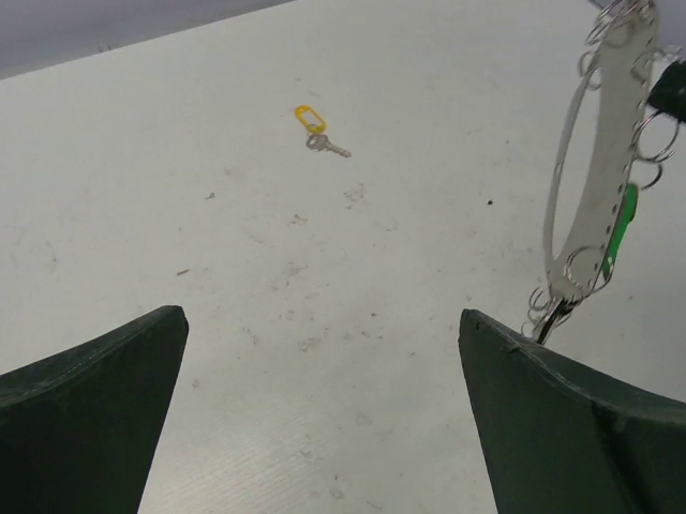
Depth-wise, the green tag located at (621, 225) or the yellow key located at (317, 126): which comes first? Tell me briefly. Closer: the green tag
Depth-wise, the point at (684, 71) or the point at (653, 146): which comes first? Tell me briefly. Closer: the point at (684, 71)
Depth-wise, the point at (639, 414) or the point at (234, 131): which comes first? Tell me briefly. Closer: the point at (639, 414)
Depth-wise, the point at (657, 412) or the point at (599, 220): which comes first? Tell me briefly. Closer: the point at (657, 412)
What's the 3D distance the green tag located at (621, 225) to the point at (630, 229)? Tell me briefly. 32.8 cm or so.
